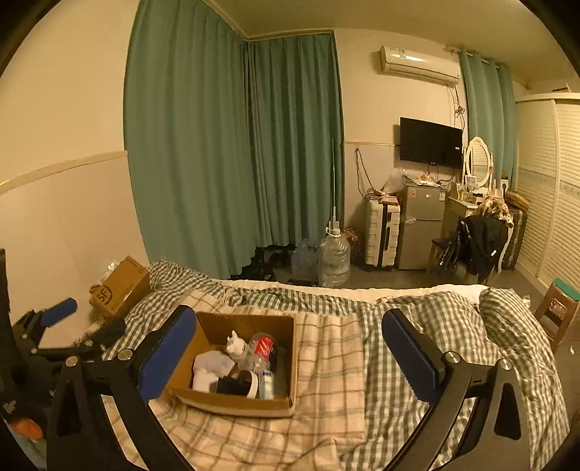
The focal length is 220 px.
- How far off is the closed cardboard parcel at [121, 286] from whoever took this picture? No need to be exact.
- That's 21in.
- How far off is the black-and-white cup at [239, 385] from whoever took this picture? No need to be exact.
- That's 13in.
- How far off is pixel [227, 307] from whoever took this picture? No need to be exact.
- That's 23in.
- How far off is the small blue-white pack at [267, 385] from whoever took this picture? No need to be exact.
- That's 13in.
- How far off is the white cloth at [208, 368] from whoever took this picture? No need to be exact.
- That's 15in.
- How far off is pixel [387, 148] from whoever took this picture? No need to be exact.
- That's 75in.
